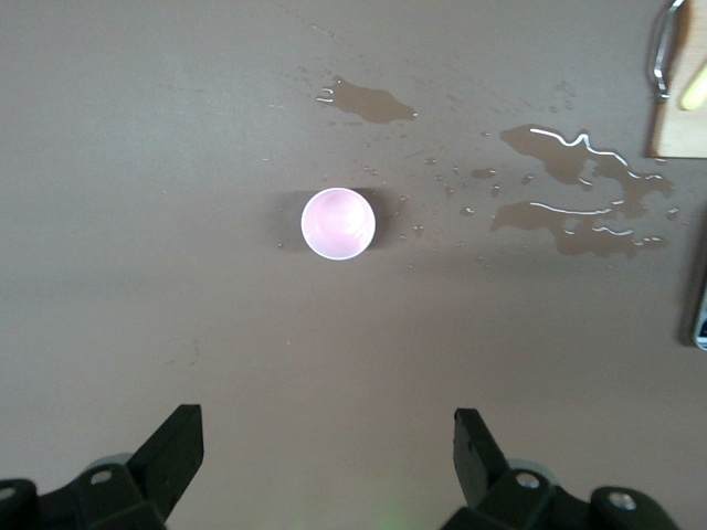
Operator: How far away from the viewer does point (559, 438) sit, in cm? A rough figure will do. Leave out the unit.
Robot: 61
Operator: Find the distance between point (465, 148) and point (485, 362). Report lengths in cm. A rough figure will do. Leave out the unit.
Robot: 28
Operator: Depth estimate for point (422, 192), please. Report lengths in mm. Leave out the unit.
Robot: 519
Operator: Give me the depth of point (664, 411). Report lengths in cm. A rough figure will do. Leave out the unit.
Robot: 59
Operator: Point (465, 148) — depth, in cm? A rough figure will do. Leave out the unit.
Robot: 50
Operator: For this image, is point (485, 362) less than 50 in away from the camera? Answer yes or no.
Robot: yes
